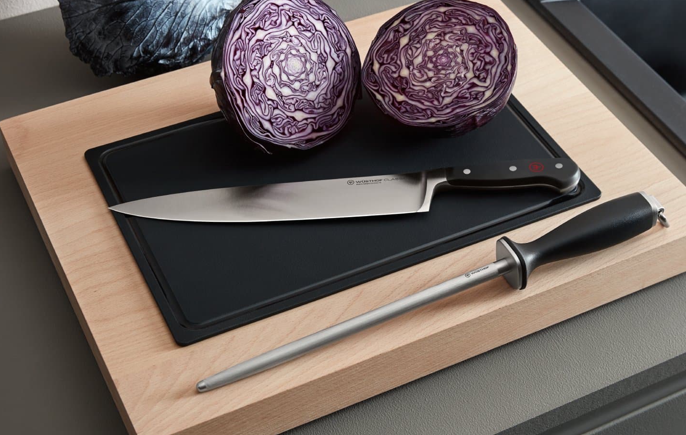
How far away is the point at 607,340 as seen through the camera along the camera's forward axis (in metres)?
0.73

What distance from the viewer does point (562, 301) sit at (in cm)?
72

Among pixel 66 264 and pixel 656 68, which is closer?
pixel 66 264

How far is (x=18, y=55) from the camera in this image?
3.50 feet

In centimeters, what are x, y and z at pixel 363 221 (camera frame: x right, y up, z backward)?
(2, 0, -77)

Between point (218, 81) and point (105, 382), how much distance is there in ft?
0.86

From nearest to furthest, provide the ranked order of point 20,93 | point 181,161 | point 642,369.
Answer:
point 642,369 → point 181,161 → point 20,93

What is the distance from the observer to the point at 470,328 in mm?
697

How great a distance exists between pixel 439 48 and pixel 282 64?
14 centimetres

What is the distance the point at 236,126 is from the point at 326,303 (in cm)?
18

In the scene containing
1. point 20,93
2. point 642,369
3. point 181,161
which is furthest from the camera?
point 20,93

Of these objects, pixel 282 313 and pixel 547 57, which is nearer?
pixel 282 313

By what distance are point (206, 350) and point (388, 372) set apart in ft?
0.46

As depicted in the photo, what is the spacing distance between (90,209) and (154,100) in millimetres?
156

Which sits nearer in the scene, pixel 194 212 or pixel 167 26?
pixel 194 212

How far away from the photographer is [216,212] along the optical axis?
780mm

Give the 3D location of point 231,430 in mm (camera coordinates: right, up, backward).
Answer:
(-81, -156, -662)

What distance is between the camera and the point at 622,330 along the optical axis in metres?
0.73

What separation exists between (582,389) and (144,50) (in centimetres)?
55

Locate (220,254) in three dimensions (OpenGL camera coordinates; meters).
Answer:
(-0.10, -0.03, -0.75)

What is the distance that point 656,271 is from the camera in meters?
0.75

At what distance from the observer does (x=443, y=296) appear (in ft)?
2.28

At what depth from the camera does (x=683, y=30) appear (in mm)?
1147
